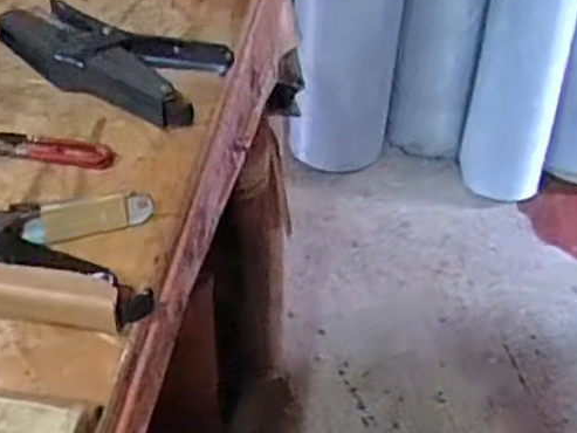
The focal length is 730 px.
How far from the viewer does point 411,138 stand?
176.7cm

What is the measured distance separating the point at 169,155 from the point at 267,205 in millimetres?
475

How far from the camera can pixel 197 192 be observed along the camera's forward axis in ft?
1.601

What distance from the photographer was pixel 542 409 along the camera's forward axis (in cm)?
126.3

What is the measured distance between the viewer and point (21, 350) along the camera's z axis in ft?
1.214

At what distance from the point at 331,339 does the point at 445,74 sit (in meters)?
0.661

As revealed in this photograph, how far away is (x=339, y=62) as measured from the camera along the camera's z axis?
1685mm

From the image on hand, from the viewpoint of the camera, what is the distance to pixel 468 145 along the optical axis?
1731 mm

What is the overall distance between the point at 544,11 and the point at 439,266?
539 millimetres

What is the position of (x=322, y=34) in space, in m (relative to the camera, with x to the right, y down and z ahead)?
(0.073, -0.400, 1.642)

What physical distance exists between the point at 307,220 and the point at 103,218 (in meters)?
1.175

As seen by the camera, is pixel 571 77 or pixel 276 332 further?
pixel 571 77

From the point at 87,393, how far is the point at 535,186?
152.3 centimetres

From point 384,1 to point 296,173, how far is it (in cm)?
41.7

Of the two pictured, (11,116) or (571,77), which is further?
(571,77)

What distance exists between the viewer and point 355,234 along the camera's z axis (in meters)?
1.573

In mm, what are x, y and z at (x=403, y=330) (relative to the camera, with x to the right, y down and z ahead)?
(216, 216, 1400)

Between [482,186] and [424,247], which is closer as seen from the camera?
[424,247]

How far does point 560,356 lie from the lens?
1.337 m

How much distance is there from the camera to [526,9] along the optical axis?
1.506 meters

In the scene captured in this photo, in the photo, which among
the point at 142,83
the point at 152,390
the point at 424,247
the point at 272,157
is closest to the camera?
the point at 152,390

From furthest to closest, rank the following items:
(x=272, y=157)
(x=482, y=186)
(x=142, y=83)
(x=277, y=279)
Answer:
(x=482, y=186), (x=277, y=279), (x=272, y=157), (x=142, y=83)

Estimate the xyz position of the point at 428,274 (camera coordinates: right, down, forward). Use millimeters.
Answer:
(283, 118, 1507)
